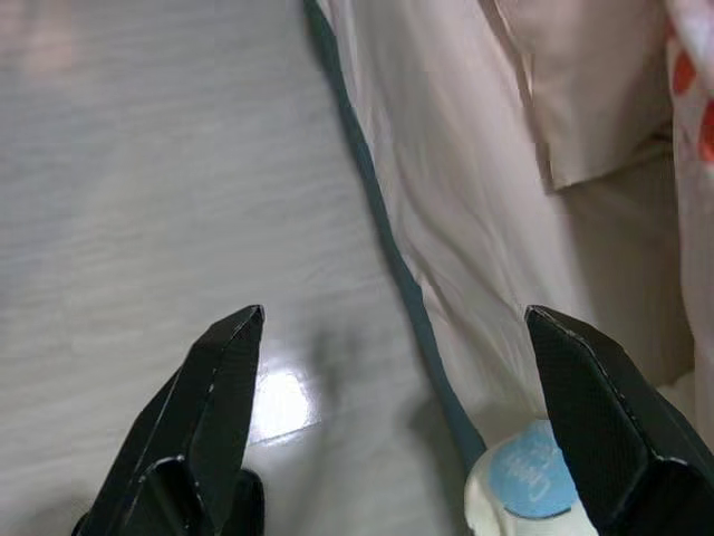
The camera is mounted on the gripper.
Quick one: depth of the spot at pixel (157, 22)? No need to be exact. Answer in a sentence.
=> In this image, the depth of the spot at pixel (157, 22) is roughly 86 centimeters.
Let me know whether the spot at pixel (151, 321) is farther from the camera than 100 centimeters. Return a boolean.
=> False
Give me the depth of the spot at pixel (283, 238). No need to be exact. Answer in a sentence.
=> The distance between the lens and the spot at pixel (283, 238) is 78 centimeters.
